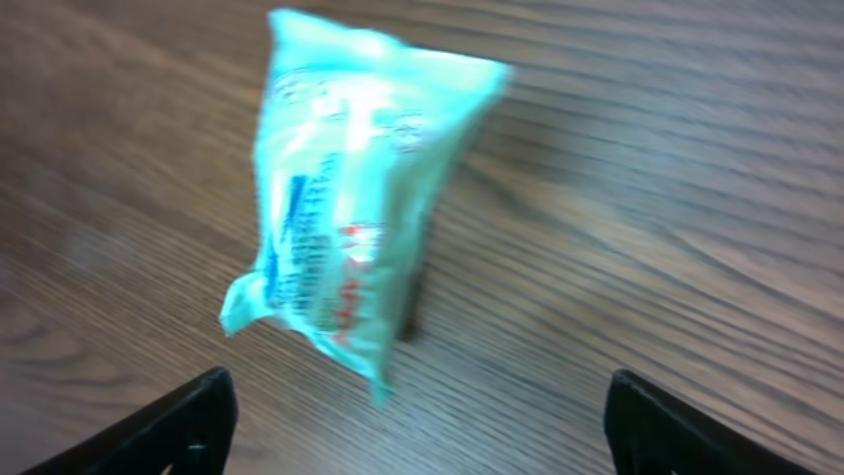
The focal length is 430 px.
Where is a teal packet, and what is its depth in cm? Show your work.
Pixel: (376, 103)
Opposite edges: (311, 342), (390, 37)
Size in the image = √((390 − 311)² + (342 − 37)²) = 315 px
Actual size ≈ 11.0 cm
Depth = focal length × actual size / size in the image = 430 × 11.0 / 315 = 15.0 cm
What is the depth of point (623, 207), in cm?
15.4
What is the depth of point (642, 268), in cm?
15.4
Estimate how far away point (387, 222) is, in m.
0.148
